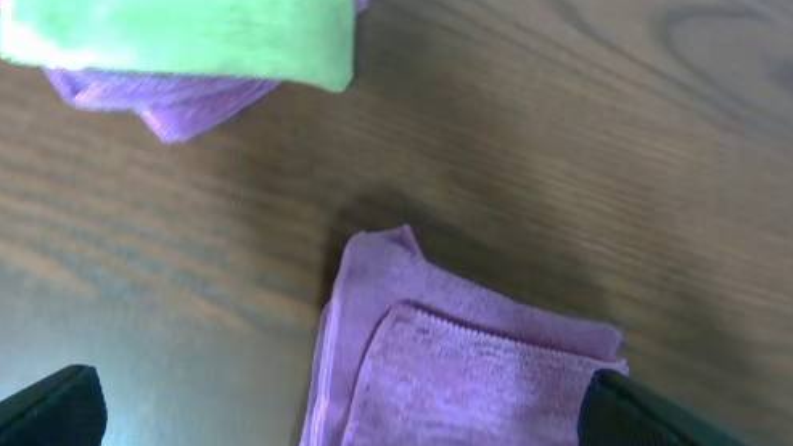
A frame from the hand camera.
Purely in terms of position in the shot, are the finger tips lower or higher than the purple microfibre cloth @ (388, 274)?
lower
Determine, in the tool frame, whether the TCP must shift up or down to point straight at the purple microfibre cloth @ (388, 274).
down
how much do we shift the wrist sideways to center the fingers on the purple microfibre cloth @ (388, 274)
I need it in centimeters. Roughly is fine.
2 to the right
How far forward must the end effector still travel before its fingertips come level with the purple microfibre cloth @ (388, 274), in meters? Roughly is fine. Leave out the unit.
0.12
